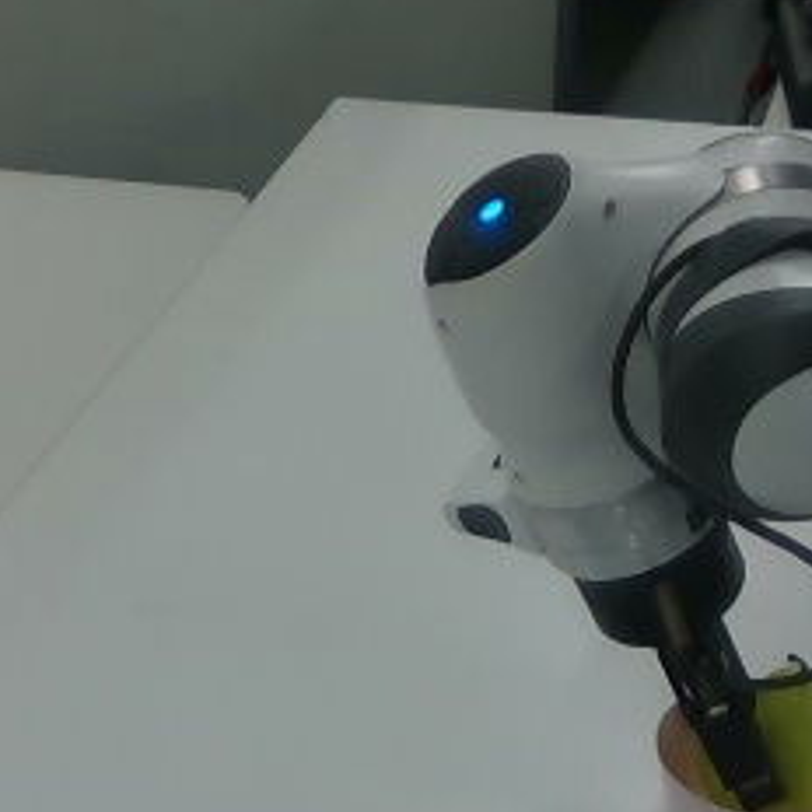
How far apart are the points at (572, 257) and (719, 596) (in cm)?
20.0
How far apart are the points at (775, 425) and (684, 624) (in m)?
0.200
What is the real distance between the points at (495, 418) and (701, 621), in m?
0.152
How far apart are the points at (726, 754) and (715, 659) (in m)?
0.044
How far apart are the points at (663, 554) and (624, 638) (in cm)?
6.3
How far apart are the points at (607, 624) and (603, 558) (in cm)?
5.8
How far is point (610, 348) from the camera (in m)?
0.863
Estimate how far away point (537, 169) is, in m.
0.853
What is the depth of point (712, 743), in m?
0.975
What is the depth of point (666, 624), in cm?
96.6
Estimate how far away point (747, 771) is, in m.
1.001
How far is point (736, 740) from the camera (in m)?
0.982
